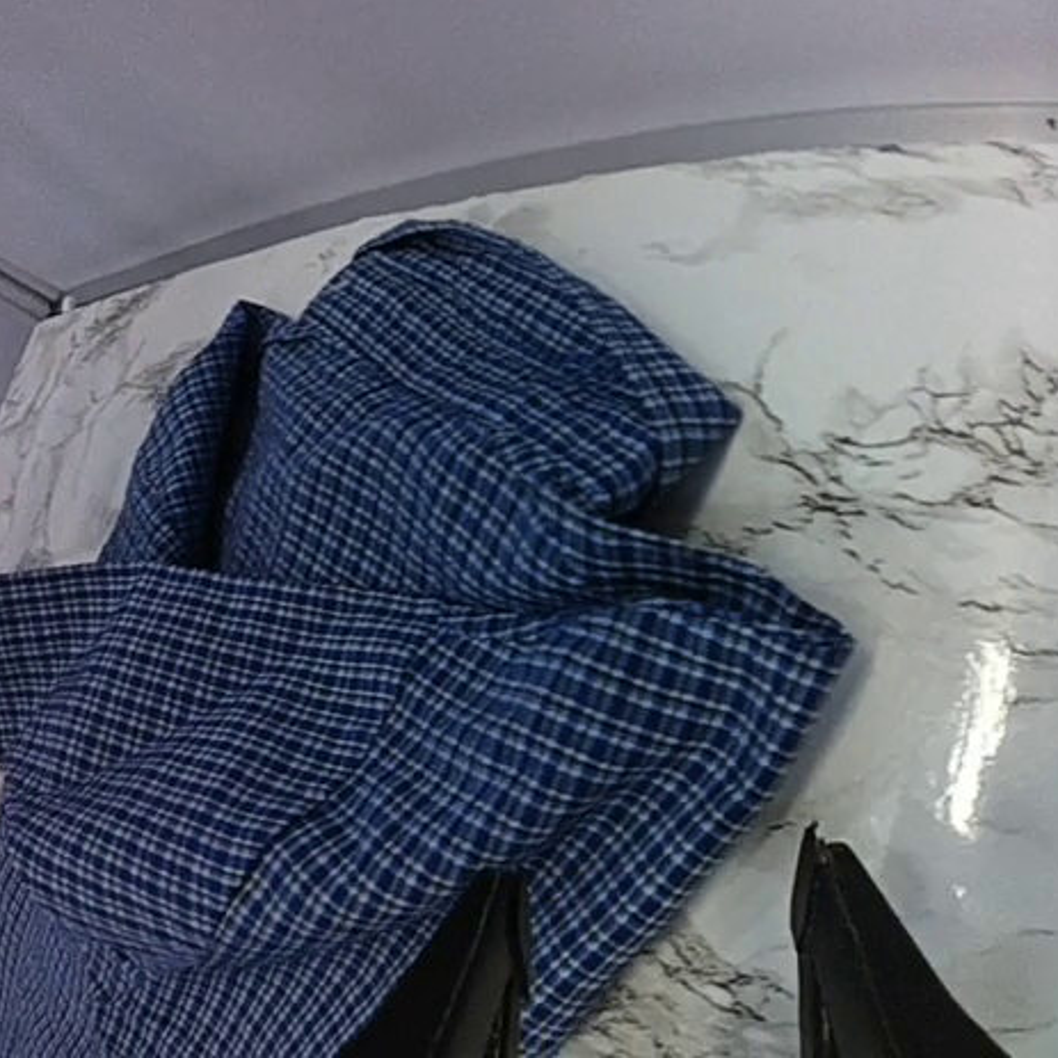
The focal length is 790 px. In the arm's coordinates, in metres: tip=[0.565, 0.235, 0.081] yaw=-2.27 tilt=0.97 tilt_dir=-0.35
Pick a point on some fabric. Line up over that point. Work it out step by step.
Fabric: pixel (380, 656)
Spot straight below the gripper: (785, 875)
Offset right in the picture ≈ -0.090 m
Offset up in the picture ≈ 0.052 m
Picture right, in the arm's axes = (cos(yaw), sin(yaw)) = (cos(-2.27), sin(-2.27)) = (-0.644, -0.765)
Picture up, in the arm's axes = (-sin(yaw), cos(yaw)) = (0.765, -0.644)
Move = offset right * picture right + offset up * picture up = -0.090 * (-0.644, -0.765) + 0.052 * (0.765, -0.644) = (0.098, 0.035) m
Goal = tip + move = (0.565, 0.235) + (0.098, 0.035) = (0.663, 0.270) m
Length of the move = sqrt(0.098^2 + 0.035^2) = 0.104 m
Lined up before the move (within 0.02 m)? 0.104 >= 0.02, so no
